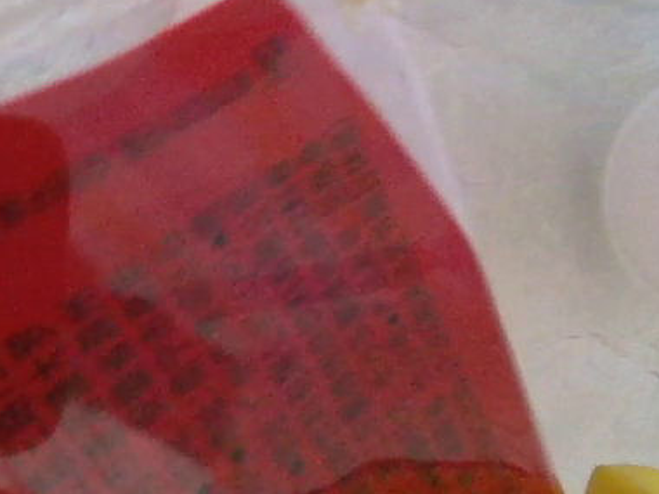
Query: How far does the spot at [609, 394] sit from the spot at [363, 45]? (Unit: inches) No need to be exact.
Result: About 3in
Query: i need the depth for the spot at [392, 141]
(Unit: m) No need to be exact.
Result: About 0.12m
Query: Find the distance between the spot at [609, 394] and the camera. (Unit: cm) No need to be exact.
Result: About 15cm
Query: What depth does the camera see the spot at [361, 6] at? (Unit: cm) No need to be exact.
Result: About 12cm
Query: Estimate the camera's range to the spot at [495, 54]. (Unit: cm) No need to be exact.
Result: About 13cm
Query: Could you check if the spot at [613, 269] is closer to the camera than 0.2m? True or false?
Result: True
